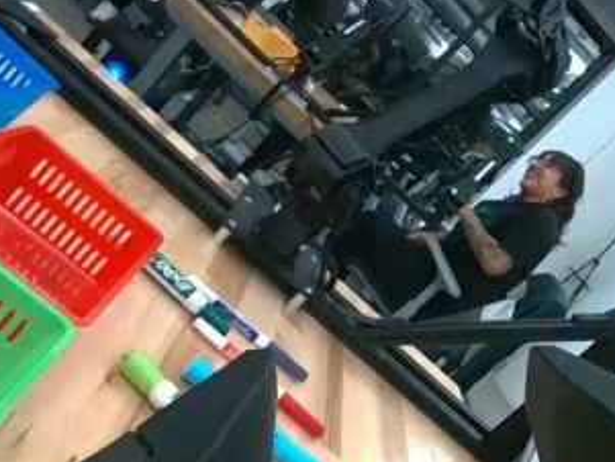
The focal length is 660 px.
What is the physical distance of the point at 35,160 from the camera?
458 mm

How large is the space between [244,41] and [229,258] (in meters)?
1.451

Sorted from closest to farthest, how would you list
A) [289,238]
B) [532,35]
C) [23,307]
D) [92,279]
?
[23,307] < [92,279] < [532,35] < [289,238]

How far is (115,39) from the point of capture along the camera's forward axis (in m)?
2.529

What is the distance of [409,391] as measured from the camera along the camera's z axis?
0.768 meters

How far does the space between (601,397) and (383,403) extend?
0.643 meters

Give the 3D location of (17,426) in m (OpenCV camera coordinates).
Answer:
(-0.146, 0.099, 0.338)

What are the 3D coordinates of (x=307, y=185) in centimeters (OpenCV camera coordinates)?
(0.1, -4.7, 69.6)

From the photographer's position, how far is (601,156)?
177.25 inches

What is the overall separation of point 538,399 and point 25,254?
41.2cm

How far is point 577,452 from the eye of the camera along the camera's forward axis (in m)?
0.085

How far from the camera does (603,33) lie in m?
4.551

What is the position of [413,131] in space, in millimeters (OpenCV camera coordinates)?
(116, -106, 716)

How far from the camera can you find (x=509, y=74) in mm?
699

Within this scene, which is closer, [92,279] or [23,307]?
[23,307]

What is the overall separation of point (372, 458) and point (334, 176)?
277mm

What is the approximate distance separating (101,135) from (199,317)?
0.852 ft

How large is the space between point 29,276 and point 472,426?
572mm

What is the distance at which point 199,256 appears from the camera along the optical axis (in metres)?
0.645

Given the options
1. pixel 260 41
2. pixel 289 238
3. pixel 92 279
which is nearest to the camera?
pixel 92 279

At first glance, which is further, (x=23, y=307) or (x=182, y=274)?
(x=182, y=274)

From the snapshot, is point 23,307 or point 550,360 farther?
point 23,307

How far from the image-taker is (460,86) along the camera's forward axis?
2.353 ft
